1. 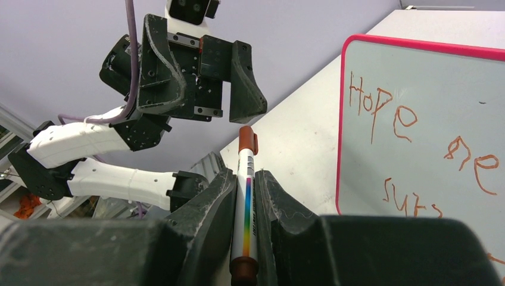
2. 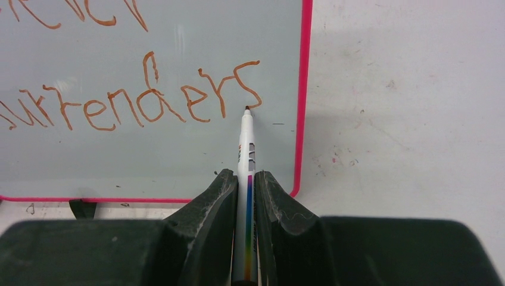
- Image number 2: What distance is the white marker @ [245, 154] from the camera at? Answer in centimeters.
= 14.5
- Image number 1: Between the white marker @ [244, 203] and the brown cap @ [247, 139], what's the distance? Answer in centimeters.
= 7.4
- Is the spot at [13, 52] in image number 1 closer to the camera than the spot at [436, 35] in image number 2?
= no
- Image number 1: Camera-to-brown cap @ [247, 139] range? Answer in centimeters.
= 18.3
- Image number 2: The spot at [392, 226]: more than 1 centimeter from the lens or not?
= yes
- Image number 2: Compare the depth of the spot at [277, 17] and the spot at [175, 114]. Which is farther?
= spot at [175, 114]
